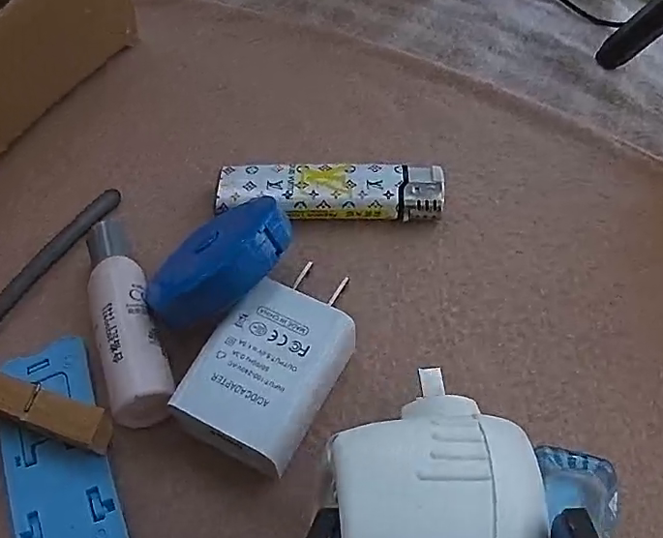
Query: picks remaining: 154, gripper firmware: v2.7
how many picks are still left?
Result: There are 154 picks remaining.
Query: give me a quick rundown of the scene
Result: A brown surface holds a loose group of small items, including a patterned lighter, a blue round object, a pale bottle and a white AC/DC adapter with its prongs showing. A wooden clothespin rests on a light blue plastic piece at the lower left, and a white object with a metal tip is in the foreground between dark finger tips. Part of a cardboard box shows at the upper left.
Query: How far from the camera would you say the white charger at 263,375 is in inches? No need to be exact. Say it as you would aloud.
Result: six inches
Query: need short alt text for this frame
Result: Small household items scattered on a brown surface, seen from a wrist camera.
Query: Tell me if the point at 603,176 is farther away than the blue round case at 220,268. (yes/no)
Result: yes
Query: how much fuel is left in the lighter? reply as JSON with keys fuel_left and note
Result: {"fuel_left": null, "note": "can't tell from the photo, the lighter's body is covered by a printed wrap"}
